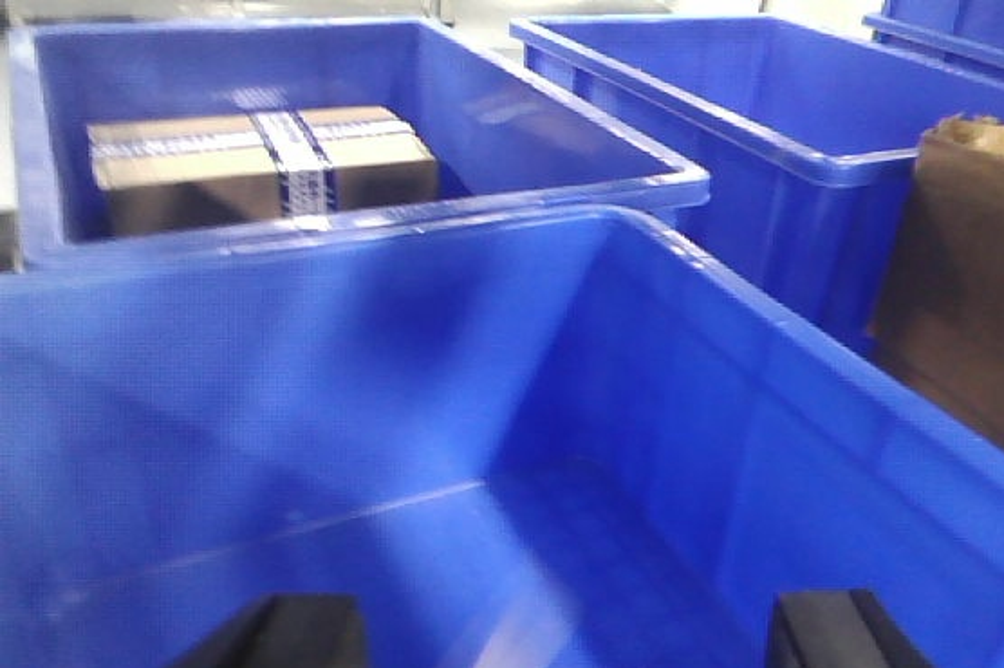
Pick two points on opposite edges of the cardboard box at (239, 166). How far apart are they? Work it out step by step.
Actual span: about 24.8 cm
Endpoints: (97, 181), (426, 148)
Span in the image = sqrt((426 - 97)^2 + (181 - 148)^2) = 331 px
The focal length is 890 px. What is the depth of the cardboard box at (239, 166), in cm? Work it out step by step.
Distance from the camera = focal length * actual span / span in the image = 890 * 24.8 / 331 = 66.7 cm
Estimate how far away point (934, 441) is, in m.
0.321
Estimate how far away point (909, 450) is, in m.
0.332
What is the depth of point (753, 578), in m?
0.427
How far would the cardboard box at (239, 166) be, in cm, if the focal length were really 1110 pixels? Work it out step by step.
Distance from the camera = focal length * actual span / span in the image = 1110 * 24.8 / 331 = 83.2 cm
